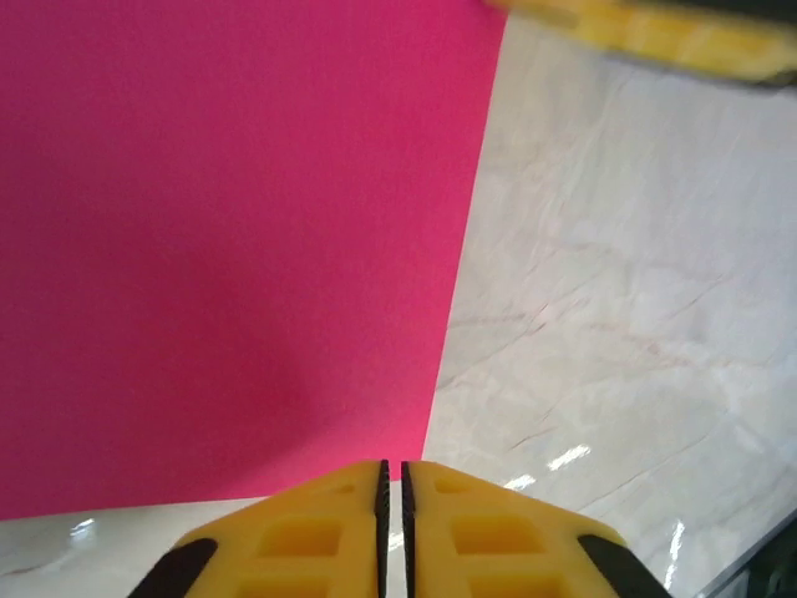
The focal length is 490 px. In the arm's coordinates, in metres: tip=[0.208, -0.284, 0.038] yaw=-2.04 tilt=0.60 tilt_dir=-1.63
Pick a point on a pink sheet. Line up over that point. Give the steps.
Pink sheet: pixel (237, 177)
Going straight down, the gripper lands at: (338, 433)
Offset right in the image ≈ -0.019 m
Offset up in the image ≈ 0.058 m
Image right, in the arm's axes = (cos(yaw), sin(yaw)) = (cos(-2.04), sin(-2.04)) = (-0.452, -0.892)
Image up, in the arm's axes = (-sin(yaw), cos(yaw)) = (0.892, -0.452)
Move = offset right · image right + offset up · image up = -0.019 · (-0.452, -0.892) + 0.058 · (0.892, -0.452) = (0.060, -0.009) m
New position = tip + move = (0.208, -0.284) + (0.060, -0.009) = (0.268, -0.293) m
Distance to move = √(0.060² + (-0.009)²) = 0.061 m
Lined up before moving (within 0.02 m)? 0.061 ≥ 0.02, so no
